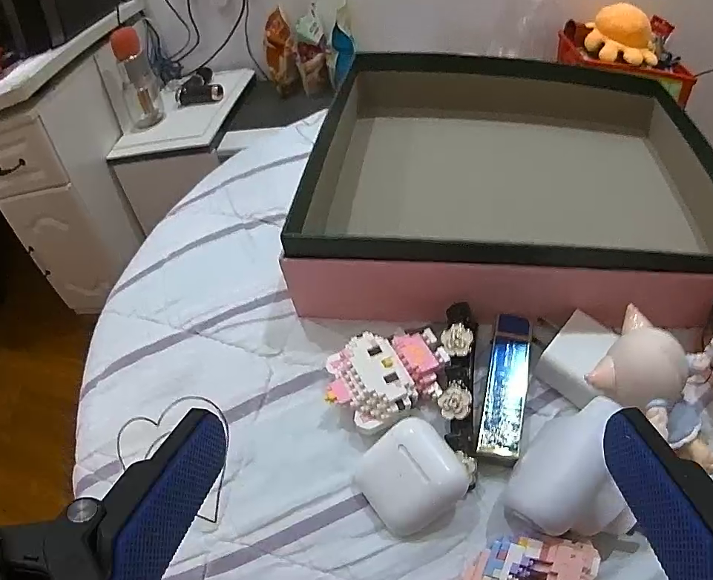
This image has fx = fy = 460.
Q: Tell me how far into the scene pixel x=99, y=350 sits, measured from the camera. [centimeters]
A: 25.8 cm.
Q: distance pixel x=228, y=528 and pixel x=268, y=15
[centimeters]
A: 122.5 cm.
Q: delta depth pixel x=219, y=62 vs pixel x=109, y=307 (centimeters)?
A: 88.5 cm.
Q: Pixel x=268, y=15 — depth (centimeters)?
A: 105.8 cm.
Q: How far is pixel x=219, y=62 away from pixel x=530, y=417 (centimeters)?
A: 129.2 cm.
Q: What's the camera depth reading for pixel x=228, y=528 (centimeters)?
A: 18.5 cm.
